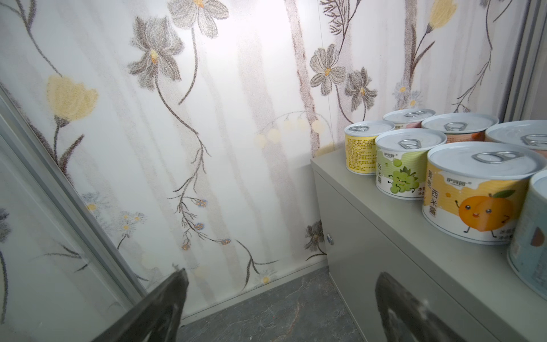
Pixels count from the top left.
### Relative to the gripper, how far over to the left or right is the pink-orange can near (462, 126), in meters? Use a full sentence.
The lateral offset of the pink-orange can near (462, 126) from the gripper fingertips is 0.232 m right.

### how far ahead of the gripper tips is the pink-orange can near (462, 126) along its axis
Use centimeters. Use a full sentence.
Along the tool axis, the pink-orange can near (462, 126) sits beyond the tool tip by 17.2 cm.

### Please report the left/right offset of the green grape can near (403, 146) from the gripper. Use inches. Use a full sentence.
Compared with the fingertips, the green grape can near (403, 146) sits off to the side by 5.9 in right.

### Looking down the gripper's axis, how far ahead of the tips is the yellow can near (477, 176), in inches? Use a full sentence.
Along where the gripper points, the separation between its tips and the yellow can near (477, 176) is 2.7 in.

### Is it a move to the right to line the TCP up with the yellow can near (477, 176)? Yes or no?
Yes.

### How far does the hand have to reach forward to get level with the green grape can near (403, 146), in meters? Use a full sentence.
Counting only the direction the gripper points, the green grape can near (403, 146) is ahead of the jaw tips by 0.151 m.

